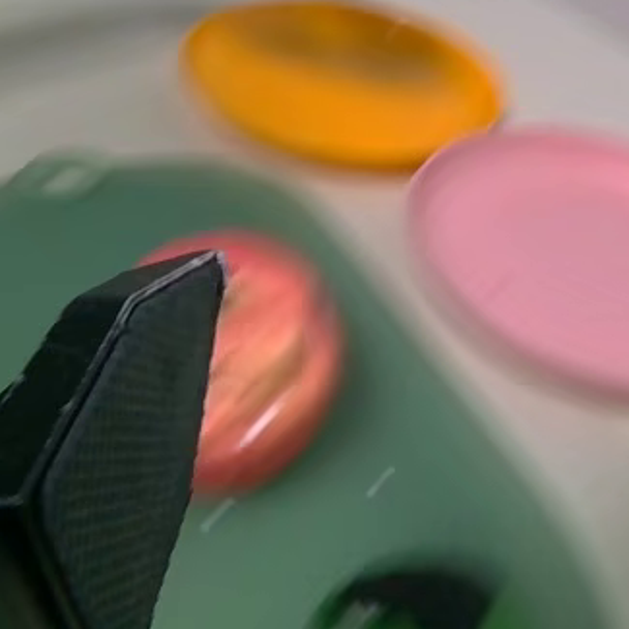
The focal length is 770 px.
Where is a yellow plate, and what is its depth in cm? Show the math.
Position in the image: (333, 84)
Opposite edges: (182, 56), (500, 111)
Size in the image = √((500 − 182)² + (111 − 56)²) = 323 px
True size ≈ 19.6 cm
Distance from the camera = focal length × true size / size in the image = 770 × 19.6 / 323 = 46.7 cm
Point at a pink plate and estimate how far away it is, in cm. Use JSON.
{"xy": [583, 244], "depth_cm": 39.5}
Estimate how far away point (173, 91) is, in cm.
43.6
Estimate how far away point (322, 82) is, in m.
0.480
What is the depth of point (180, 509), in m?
0.084
